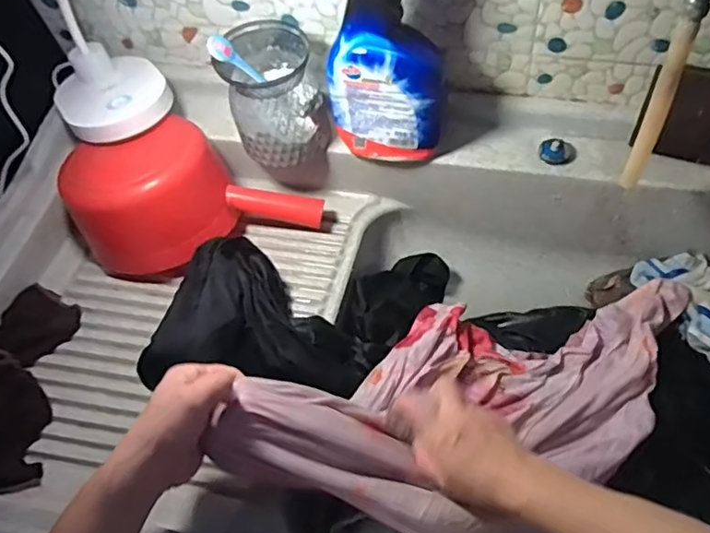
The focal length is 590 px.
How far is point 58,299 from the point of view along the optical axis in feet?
2.34

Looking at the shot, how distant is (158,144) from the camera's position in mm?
684

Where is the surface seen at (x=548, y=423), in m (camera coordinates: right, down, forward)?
(0.203, 0.165, 0.583)

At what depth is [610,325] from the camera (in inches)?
26.43

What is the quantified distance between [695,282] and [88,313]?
71.2 cm

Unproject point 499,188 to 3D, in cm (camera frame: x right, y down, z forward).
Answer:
(17.6, -9.3, 69.9)

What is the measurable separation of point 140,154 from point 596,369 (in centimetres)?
56.0

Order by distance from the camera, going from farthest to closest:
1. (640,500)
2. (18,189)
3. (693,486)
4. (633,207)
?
(18,189) > (633,207) > (693,486) > (640,500)

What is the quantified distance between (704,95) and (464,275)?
37.2 cm

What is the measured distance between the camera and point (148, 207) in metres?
0.65

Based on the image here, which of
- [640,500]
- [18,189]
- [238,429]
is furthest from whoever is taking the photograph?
[18,189]

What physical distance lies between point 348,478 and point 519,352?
10.82 inches

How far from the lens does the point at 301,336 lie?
24.56 inches

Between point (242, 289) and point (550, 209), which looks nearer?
point (242, 289)

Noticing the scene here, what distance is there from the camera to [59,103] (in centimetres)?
75.5

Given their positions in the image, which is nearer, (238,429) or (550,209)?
(238,429)

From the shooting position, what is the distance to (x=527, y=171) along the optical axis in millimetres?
674

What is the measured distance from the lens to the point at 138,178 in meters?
0.65

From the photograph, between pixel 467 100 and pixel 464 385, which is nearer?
pixel 464 385

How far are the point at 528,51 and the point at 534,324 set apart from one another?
31.9 centimetres

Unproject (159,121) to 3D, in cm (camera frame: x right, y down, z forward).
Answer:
(-21.7, -16.3, 71.0)

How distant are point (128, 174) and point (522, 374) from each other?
0.47 metres

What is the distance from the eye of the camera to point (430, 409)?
0.54 meters
